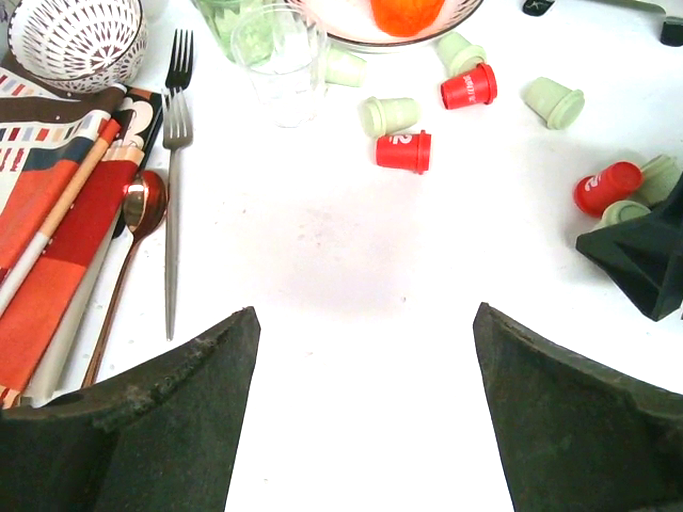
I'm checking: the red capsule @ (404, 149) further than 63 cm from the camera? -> No.
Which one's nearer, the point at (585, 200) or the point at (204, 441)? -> point at (204, 441)
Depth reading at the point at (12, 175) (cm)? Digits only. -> 34.7
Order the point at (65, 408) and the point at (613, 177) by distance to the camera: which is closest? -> point at (65, 408)
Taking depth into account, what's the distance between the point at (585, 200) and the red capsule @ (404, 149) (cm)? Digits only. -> 15.0
